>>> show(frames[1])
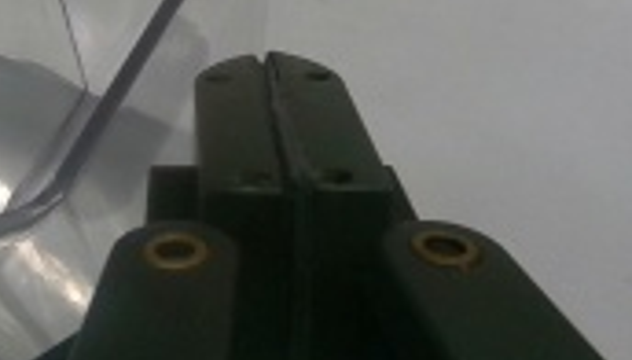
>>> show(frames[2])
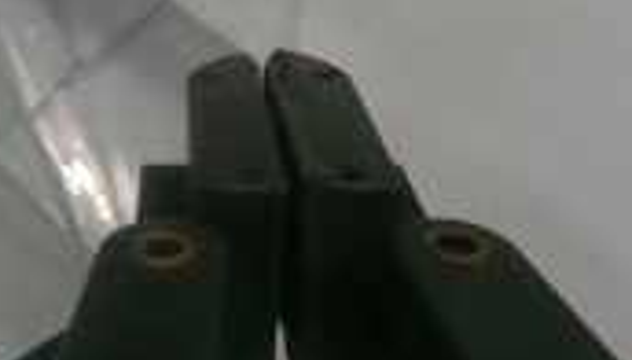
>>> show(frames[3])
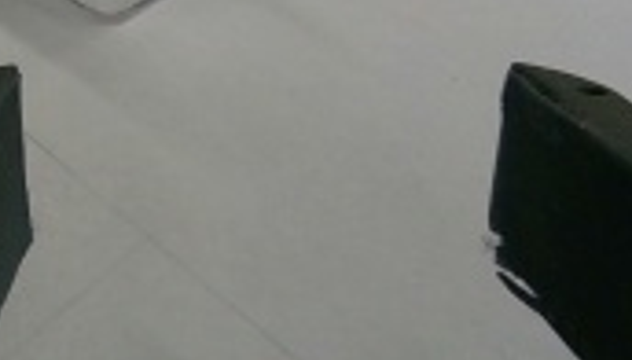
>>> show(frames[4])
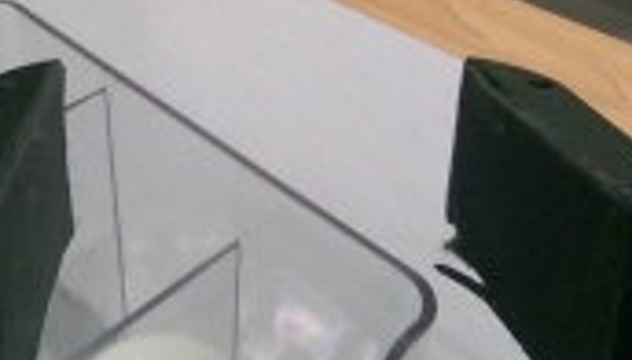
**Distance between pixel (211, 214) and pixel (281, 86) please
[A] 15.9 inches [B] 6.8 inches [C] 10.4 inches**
[B] 6.8 inches

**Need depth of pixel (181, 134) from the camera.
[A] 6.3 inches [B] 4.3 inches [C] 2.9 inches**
[A] 6.3 inches

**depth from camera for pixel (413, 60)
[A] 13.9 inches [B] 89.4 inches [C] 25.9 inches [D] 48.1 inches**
[A] 13.9 inches

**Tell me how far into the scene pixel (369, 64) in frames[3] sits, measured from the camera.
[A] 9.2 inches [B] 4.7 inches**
[A] 9.2 inches

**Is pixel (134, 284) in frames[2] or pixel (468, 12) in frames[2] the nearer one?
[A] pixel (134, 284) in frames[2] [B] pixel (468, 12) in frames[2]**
[A] pixel (134, 284) in frames[2]

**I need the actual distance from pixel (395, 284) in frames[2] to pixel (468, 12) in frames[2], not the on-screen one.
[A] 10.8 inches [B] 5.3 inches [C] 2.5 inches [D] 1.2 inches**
[B] 5.3 inches

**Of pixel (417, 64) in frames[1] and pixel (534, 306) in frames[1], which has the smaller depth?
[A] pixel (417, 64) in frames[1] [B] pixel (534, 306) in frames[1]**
[B] pixel (534, 306) in frames[1]

